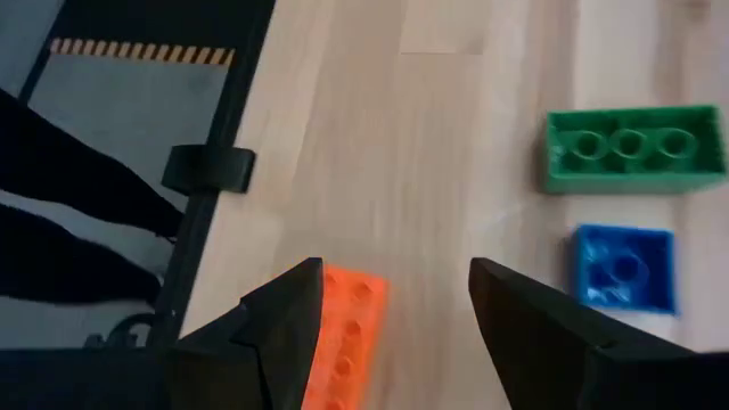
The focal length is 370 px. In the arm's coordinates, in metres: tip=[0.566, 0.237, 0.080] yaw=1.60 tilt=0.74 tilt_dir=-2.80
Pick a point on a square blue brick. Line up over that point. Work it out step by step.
Square blue brick: pixel (623, 263)
Going straight down, the gripper lands at: (428, 294)
Offset right in the image ≈ 0.080 m
Offset up in the image ≈ 0.009 m
Image right, in the arm's axes = (cos(yaw), sin(yaw)) = (cos(1.60), sin(1.60)) = (-0.029, 1.000)
Image up, in the arm's axes = (-sin(yaw), cos(yaw)) = (-1.000, -0.029)
Move = offset right × image right + offset up × image up = 0.080 × (-0.029, 1.000) + 0.009 × (-1.000, -0.029) = (-0.011, 0.080) m
Target = tip + move = (0.566, 0.237) + (-0.011, 0.080) = (0.555, 0.317) m
Distance to move = √((-0.011)² + 0.080²) = 0.081 m
Lined up before moving (within 0.02 m)? 0.081 ≥ 0.02, so no
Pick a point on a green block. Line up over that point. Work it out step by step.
Green block: pixel (633, 149)
Going straight down, the gripper lands at: (428, 294)
Offset right in the image ≈ 0.093 m
Offset up in the image ≈ 0.057 m
Image right, in the arm's axes = (cos(yaw), sin(yaw)) = (cos(1.60), sin(1.60)) = (-0.029, 1.000)
Image up, in the arm's axes = (-sin(yaw), cos(yaw)) = (-1.000, -0.029)
Move = offset right × image right + offset up × image up = 0.093 × (-0.029, 1.000) + 0.057 × (-1.000, -0.029) = (-0.060, 0.091) m
Target = tip + move = (0.566, 0.237) + (-0.060, 0.091) = (0.506, 0.328) m
Distance to move = √((-0.060)² + 0.091²) = 0.109 m
Lined up before moving (within 0.02 m)? 0.109 ≥ 0.02, so no
